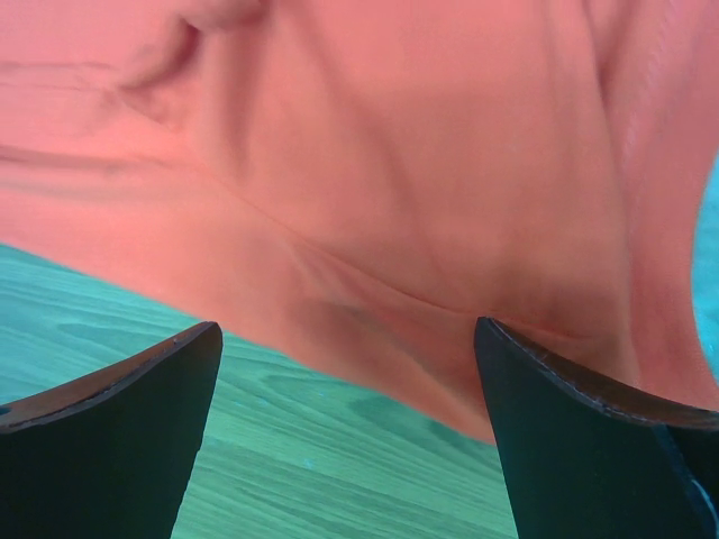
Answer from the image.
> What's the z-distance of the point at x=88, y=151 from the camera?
Depth: 0.215 meters.
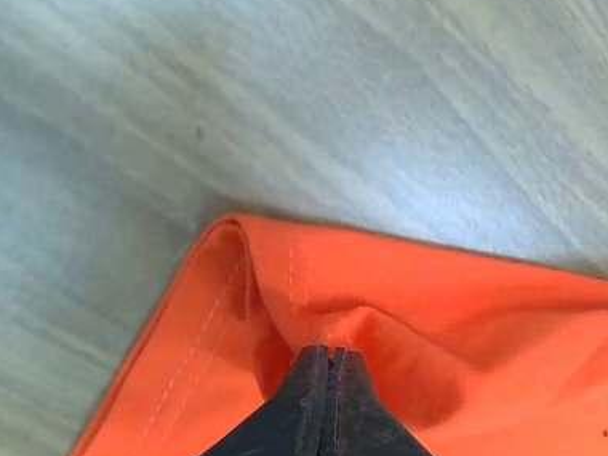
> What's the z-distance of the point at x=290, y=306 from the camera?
Depth: 0.171 meters.
